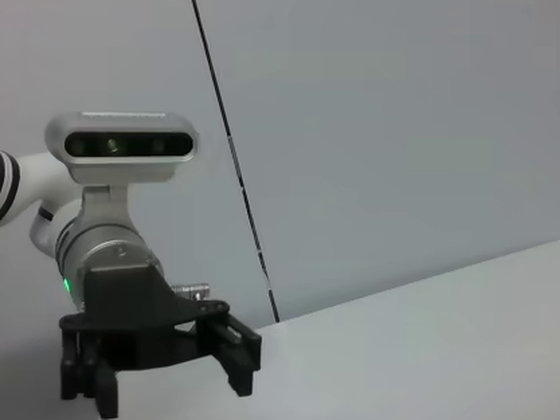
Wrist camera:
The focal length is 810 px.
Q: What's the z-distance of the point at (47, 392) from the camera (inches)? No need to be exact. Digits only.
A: 35
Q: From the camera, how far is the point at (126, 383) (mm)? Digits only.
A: 839
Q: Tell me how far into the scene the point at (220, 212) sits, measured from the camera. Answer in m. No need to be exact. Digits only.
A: 0.89
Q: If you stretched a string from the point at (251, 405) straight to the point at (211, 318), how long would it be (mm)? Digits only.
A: 229
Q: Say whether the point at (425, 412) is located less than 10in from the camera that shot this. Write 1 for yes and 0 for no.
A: 0
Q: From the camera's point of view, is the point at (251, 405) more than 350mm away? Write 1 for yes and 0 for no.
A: 1
